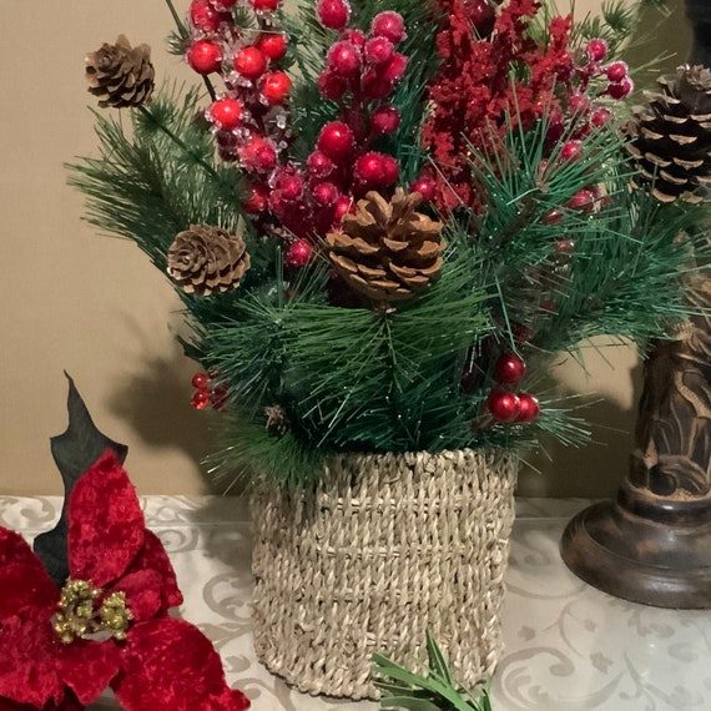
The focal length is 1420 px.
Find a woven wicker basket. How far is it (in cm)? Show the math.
Pixel: (382, 568)
Edges: (255, 635), (512, 498)
Span in the image = sqrt((512 - 255)^2 + (635 - 498)^2) = 291 px
True span ≈ 17.4 cm
Distance from the camera = focal length * true span / span in the image = 1420 * 17.4 / 291 = 84.9 cm
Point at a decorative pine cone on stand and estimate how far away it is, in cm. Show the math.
Pixel: (387, 247)
Edges: (331, 260), (440, 236)
Span in the image = sqrt((440 - 331)^2 + (260 - 236)^2) = 112 px
True span ≈ 5.7 cm
Distance from the camera = focal length * true span / span in the image = 1420 * 5.7 / 112 = 72.3 cm
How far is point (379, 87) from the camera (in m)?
0.774
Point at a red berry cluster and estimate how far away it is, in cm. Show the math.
Pixel: (509, 398)
Edges: (504, 353), (515, 420)
Span in the image = sqrt((515 - 504)^2 + (420 - 353)^2) = 68 px
True span ≈ 3.9 cm
Distance from the camera = focal length * true span / span in the image = 1420 * 3.9 / 68 = 81.4 cm
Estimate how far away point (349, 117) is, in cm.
79.6
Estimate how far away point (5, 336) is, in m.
1.102
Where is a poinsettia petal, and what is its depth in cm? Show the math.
Pixel: (104, 523)
Edges: (99, 586), (109, 450)
Span in the image = sqrt((109 - 99)^2 + (586 - 450)^2) = 136 px
True span ≈ 7.9 cm
Distance from the camera = focal length * true span / span in the image = 1420 * 7.9 / 136 = 82.5 cm
